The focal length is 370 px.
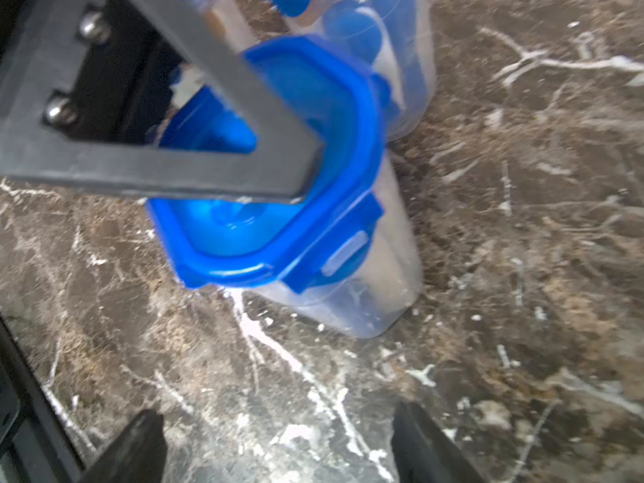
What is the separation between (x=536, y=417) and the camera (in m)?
0.194

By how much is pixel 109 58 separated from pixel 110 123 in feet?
0.055

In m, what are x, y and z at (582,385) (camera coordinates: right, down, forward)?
(0.120, 0.062, 0.193)

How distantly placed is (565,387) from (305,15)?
0.207m

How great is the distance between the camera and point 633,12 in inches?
9.52

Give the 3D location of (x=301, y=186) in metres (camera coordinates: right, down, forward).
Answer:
(-0.006, -0.013, 0.092)

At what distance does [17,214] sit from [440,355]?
0.510 m

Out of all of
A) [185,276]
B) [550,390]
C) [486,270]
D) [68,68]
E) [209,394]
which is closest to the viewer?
[68,68]

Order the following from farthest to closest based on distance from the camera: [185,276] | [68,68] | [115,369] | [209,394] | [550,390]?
[115,369], [209,394], [550,390], [185,276], [68,68]

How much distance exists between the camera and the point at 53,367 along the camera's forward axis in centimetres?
31.7

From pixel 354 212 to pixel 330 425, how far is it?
16.2cm

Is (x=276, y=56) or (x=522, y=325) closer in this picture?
(x=276, y=56)

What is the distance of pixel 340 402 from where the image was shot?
226 mm

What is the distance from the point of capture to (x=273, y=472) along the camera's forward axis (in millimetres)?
225

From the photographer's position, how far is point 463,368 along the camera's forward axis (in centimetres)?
21.1

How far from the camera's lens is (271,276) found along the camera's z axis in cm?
10.0

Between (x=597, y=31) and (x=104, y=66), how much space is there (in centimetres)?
28.9

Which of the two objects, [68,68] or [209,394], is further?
[209,394]

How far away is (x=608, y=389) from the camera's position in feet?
0.622

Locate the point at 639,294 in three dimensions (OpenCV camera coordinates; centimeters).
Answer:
(14.9, 2.3, 19.7)

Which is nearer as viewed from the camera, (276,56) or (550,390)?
(276,56)

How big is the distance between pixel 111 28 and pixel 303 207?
0.066 m

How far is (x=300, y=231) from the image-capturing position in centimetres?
9.8
